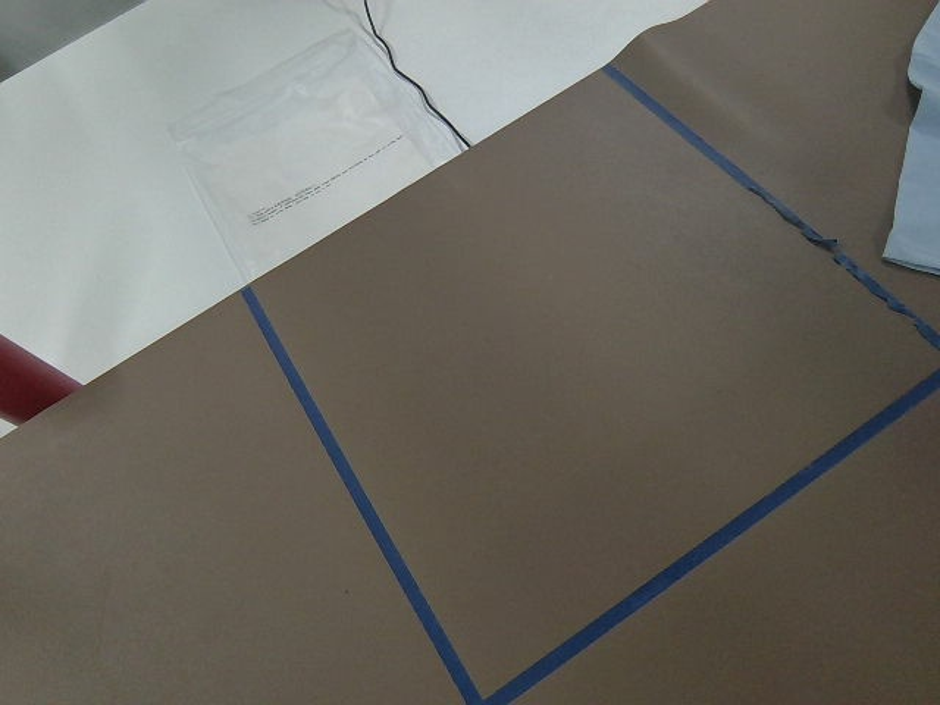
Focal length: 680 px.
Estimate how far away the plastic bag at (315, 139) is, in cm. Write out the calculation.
Physical span ≈ 28.7 cm
Edges: (206, 205), (407, 84)
Span in the image = √((407 − 206)² + (205 − 84)²) = 235 px
Depth = focal length × physical span / span in the image = 680 × 28.7 / 235 = 83.0 cm
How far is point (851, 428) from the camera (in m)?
0.464
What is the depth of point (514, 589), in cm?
45.5
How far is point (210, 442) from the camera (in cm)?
54.7
